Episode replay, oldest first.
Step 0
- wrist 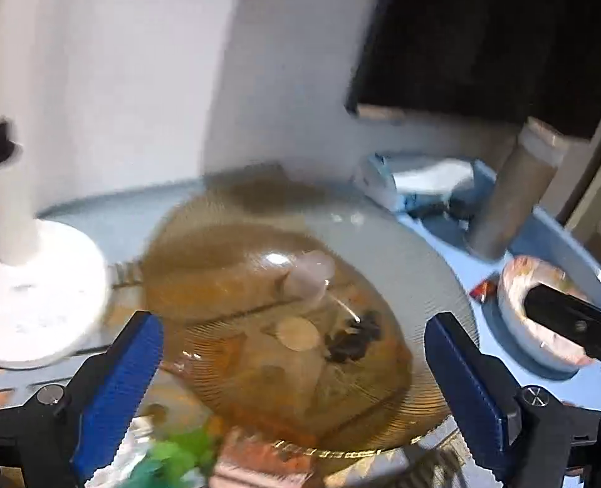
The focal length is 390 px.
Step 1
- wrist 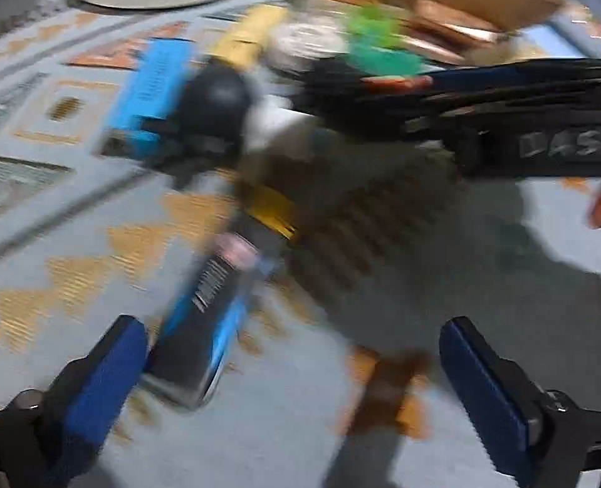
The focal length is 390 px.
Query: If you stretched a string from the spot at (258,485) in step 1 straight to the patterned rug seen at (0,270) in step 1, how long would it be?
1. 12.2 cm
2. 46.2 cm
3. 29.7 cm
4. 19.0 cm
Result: 1
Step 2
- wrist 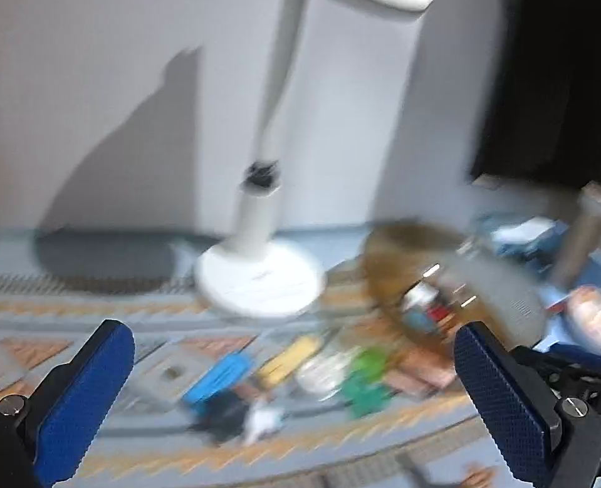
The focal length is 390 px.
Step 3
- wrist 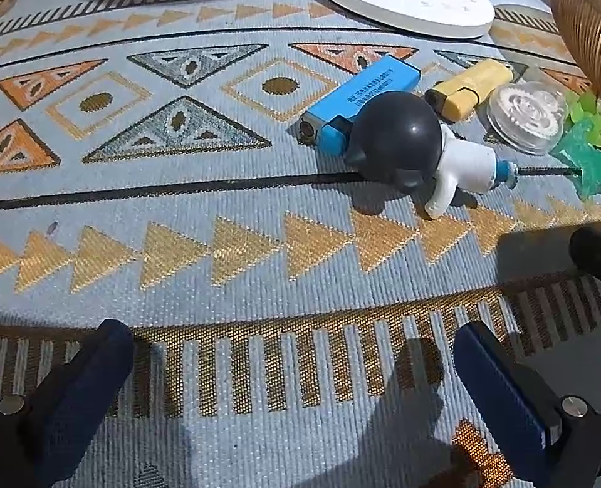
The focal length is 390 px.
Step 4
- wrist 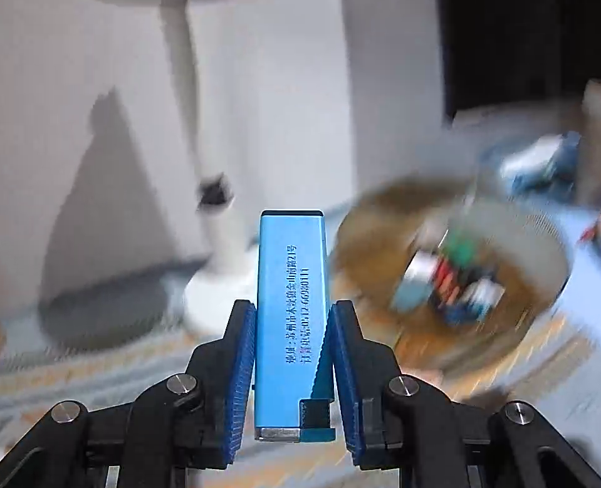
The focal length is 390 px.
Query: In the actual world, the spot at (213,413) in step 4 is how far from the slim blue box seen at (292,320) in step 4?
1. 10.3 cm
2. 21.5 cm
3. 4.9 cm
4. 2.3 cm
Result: 3
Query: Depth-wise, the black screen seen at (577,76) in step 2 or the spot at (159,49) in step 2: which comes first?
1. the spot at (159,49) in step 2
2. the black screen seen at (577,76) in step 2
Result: 1
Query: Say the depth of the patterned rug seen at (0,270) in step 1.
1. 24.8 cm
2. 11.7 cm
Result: 2
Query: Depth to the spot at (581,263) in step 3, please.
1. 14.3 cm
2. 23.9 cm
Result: 1
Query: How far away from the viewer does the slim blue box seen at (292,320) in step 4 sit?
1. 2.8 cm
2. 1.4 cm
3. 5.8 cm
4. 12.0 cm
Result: 4
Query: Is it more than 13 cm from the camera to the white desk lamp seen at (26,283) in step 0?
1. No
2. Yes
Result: 2
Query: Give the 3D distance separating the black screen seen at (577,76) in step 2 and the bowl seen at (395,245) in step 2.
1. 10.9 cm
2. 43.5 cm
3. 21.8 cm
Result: 2
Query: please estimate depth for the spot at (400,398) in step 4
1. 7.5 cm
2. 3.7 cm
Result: 1
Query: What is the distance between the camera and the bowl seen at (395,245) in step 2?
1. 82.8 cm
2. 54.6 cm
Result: 2
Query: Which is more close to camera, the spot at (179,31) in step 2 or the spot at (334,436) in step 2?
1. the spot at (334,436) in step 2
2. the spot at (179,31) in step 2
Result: 1
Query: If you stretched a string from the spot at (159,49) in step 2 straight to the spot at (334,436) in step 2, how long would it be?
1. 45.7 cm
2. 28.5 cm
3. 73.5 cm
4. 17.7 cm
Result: 1
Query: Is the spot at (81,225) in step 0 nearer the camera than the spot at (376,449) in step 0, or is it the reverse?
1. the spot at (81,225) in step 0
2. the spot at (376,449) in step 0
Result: 2
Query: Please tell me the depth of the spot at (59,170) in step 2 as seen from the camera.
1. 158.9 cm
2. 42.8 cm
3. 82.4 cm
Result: 2
